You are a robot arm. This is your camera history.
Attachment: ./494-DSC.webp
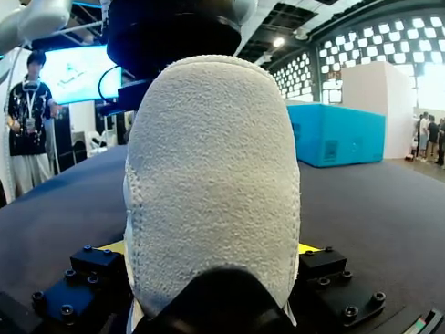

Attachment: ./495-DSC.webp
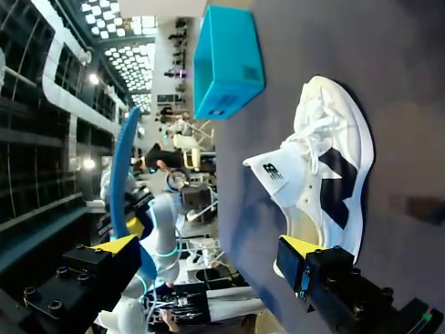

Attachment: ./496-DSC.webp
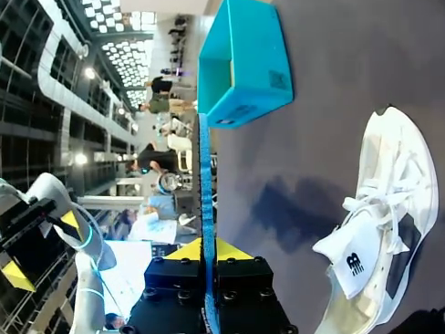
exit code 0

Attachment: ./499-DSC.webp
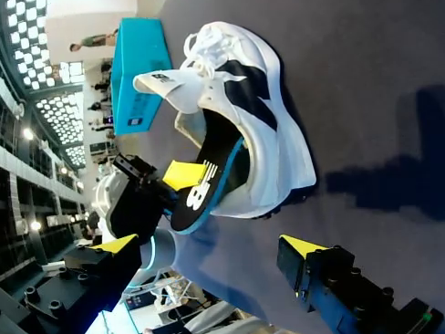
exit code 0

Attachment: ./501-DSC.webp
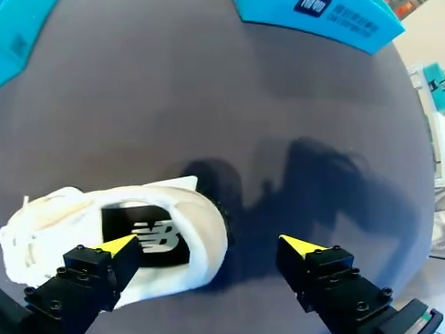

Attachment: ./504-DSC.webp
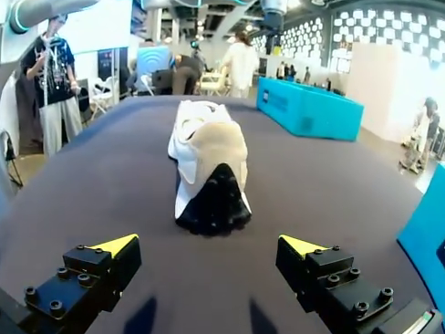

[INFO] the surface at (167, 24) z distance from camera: 5.36 m
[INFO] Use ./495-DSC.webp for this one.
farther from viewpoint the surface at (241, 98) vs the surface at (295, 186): the surface at (241, 98)
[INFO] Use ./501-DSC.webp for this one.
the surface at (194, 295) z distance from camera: 0.19 m
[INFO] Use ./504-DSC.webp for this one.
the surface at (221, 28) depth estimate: 5.87 m
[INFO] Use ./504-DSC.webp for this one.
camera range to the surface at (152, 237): 0.20 m
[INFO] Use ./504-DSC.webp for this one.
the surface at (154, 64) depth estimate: 2.75 m
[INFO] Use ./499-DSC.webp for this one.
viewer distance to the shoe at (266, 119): 0.19 m
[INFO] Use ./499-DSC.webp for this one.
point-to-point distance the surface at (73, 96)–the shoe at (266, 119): 7.40 m
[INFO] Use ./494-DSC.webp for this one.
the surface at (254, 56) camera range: 6.48 m
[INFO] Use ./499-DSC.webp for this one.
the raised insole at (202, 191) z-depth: 0.17 m
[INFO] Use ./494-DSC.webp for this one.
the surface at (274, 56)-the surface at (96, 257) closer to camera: the surface at (96, 257)
